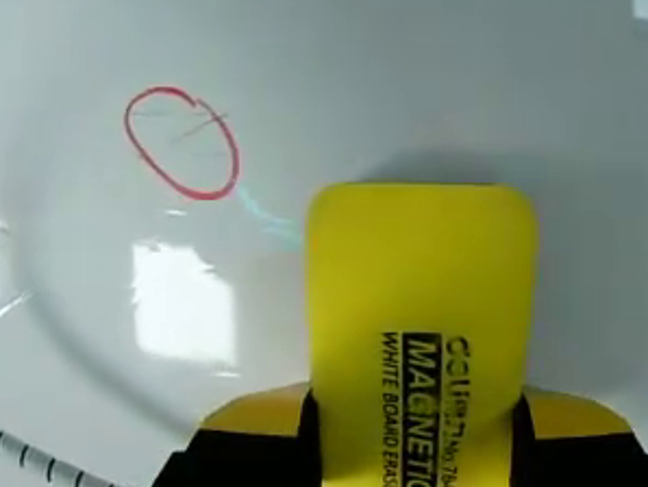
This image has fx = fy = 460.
Along the camera's viewing axis, the yellow eraser at (416, 357) is 90 mm out.
The range from the camera to pixel (168, 340) is 137 mm.
Checking pixel (262, 396) against pixel (262, 144), the one with less depth is pixel (262, 396).
